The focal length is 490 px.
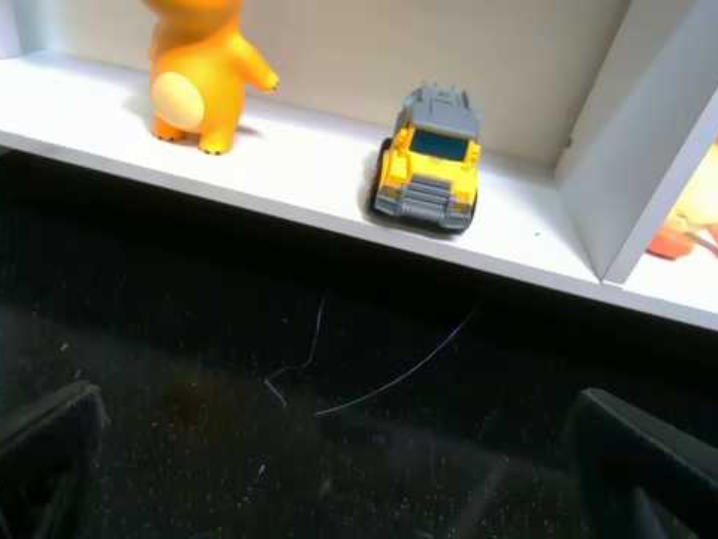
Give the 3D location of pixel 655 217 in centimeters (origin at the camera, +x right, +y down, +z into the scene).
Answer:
(16.0, -2.8, 28.0)

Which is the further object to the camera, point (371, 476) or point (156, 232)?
point (156, 232)

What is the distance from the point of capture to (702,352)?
42.6 cm

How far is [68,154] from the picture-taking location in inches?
12.10

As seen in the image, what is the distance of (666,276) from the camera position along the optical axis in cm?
32.4

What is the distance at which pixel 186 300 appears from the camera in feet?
1.127

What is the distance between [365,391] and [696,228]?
9.72 inches

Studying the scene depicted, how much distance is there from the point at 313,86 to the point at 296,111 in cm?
2.9

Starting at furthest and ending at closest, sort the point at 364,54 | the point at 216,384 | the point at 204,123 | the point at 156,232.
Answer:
the point at 364,54 > the point at 156,232 > the point at 204,123 > the point at 216,384

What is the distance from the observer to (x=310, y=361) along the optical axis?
32.1cm

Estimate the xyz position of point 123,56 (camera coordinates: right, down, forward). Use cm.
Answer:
(-23.9, -21.7, 46.8)

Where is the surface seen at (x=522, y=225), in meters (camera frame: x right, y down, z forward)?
(0.111, -0.030, 0.346)

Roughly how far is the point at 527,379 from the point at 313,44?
1.087 ft

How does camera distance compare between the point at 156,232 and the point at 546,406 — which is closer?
the point at 546,406

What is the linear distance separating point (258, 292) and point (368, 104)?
0.211 m

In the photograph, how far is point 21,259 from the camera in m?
0.338

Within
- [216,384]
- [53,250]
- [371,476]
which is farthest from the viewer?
[53,250]

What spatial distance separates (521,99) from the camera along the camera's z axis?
17.11 inches

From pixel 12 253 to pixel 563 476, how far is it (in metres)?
0.404

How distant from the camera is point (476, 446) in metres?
0.294

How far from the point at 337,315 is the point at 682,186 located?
0.222 metres

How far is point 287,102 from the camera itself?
0.467 m

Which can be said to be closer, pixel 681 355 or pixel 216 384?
pixel 216 384
